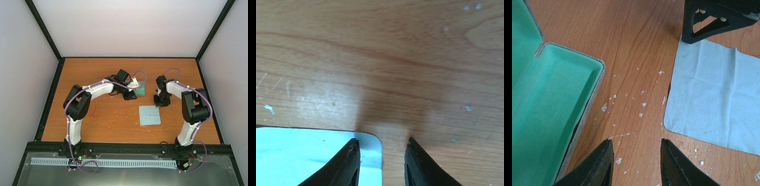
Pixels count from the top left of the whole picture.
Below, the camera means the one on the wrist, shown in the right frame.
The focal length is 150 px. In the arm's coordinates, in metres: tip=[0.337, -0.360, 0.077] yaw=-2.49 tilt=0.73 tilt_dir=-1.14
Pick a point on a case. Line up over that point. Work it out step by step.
Case: pixel (554, 104)
Going straight down, the gripper lands at: (624, 144)
Offset right in the picture ≈ -0.072 m
Offset up in the picture ≈ 0.039 m
Picture right, in the arm's axes = (cos(yaw), sin(yaw)) = (cos(-2.49), sin(-2.49)) = (-0.795, -0.606)
Picture up, in the arm's axes = (-sin(yaw), cos(yaw)) = (0.606, -0.795)
Move = offset right * picture right + offset up * picture up = -0.072 * (-0.795, -0.606) + 0.039 * (0.606, -0.795) = (0.081, 0.013) m
Goal = tip + move = (0.337, -0.360) + (0.081, 0.013) = (0.418, -0.347) m
Length of the move = sqrt(0.081^2 + 0.013^2) = 0.082 m
Lined up to begin with (within 0.02 m)? 0.082 >= 0.02, so no
